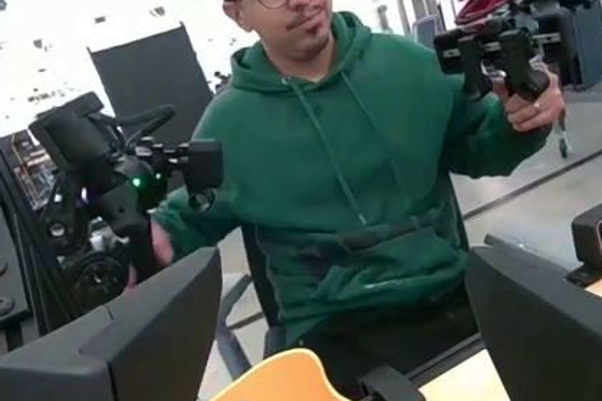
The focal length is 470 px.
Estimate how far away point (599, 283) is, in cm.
42.0
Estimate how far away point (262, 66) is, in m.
0.627
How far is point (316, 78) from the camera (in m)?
0.618
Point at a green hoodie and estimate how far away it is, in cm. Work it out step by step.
Position in the image: (345, 145)
Edges: (274, 286), (421, 46)
Apparent size = √((421 − 274)² + (286 − 46)²) = 281 px
Actual size ≈ 39.3 cm
Distance = focal length × actual size ÷ apparent size = 470 × 39.3 ÷ 281 = 65.7 cm
